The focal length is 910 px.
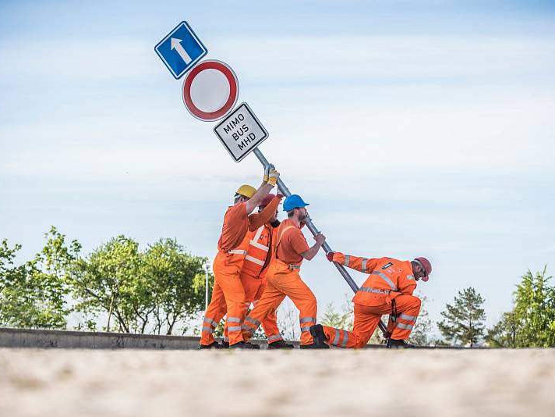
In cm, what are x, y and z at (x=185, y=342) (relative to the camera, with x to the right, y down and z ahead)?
(-133, 194, 1330)

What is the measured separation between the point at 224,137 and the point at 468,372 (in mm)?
7326

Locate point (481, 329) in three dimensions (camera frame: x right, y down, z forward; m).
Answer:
(15.62, 9.29, 69.77)

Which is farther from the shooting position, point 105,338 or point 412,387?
point 105,338

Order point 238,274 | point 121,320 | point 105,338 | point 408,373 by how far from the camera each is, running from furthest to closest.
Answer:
point 121,320 → point 105,338 → point 238,274 → point 408,373

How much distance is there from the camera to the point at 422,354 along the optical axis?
5086 millimetres

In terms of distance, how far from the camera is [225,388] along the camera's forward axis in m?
3.39

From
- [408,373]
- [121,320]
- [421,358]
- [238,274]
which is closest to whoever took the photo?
[408,373]

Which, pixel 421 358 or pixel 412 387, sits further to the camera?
pixel 421 358

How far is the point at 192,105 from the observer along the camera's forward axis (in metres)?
10.8

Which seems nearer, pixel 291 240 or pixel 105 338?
pixel 291 240

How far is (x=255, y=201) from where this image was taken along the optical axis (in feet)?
33.0

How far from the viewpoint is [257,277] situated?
1093cm

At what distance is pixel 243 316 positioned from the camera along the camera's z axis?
10171mm

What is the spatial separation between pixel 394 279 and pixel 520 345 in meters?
54.4

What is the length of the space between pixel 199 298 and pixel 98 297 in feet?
25.4

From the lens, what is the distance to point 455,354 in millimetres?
5075

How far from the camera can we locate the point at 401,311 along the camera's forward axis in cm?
1074

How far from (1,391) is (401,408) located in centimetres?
157

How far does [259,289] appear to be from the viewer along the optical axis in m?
11.2

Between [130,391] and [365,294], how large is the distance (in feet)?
25.4

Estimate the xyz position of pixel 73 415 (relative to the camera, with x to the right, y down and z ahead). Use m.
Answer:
(-0.65, 0.66, 2.92)

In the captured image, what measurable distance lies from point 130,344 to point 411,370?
9.17 m
